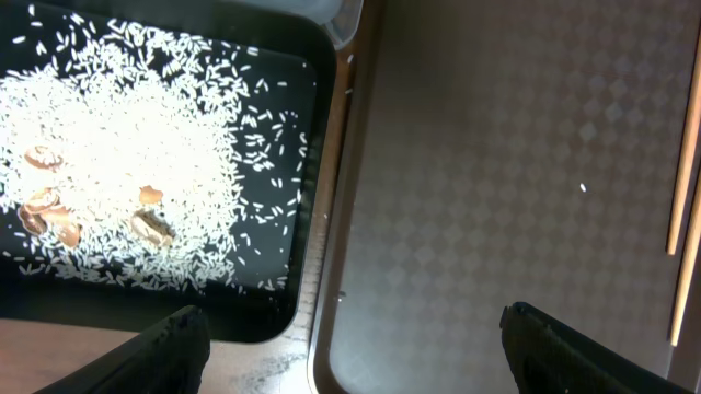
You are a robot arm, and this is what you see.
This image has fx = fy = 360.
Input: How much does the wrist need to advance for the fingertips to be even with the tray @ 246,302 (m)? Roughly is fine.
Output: around 0.11 m
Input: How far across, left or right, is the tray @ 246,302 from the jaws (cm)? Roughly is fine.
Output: left 7 cm
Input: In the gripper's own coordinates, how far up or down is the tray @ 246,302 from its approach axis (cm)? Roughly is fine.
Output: down 10 cm
